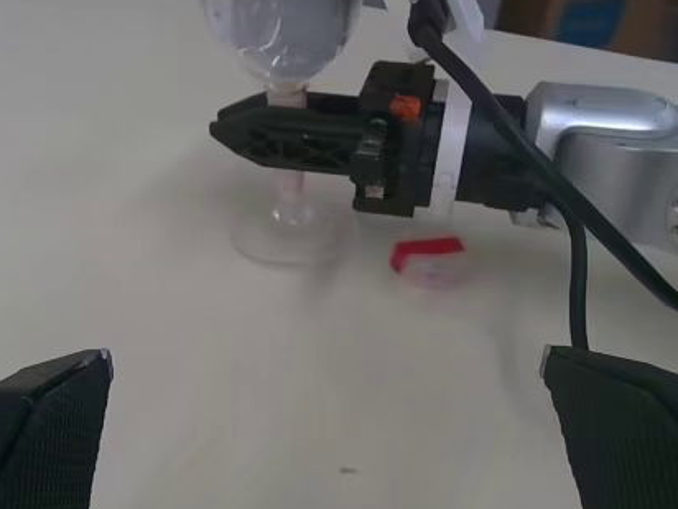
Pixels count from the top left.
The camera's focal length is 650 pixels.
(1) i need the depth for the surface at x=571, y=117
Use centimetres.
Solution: 27.6 centimetres
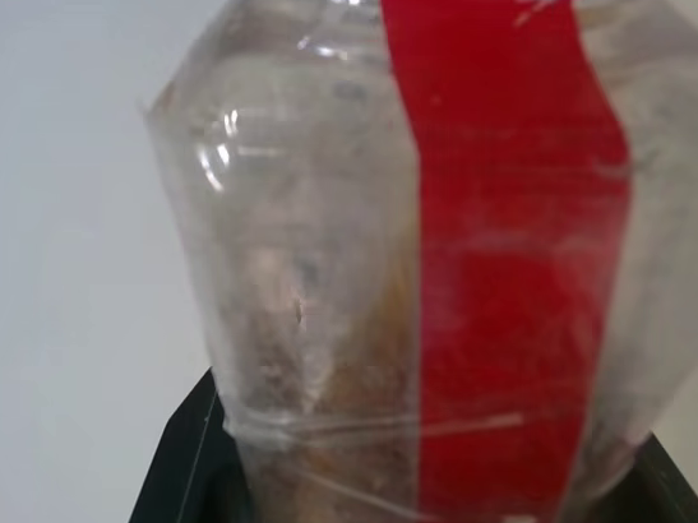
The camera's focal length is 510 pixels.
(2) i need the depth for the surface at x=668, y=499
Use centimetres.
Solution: 6.4 centimetres
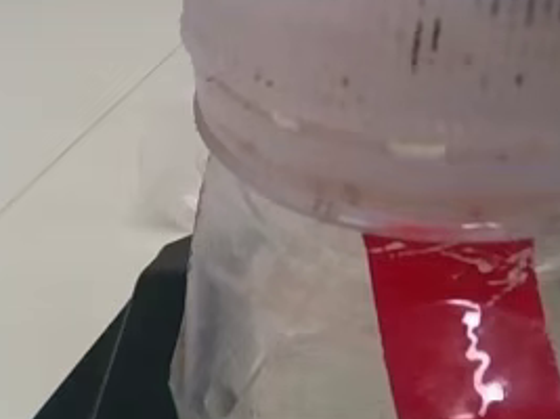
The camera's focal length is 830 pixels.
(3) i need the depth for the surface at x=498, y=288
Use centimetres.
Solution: 5.9 centimetres
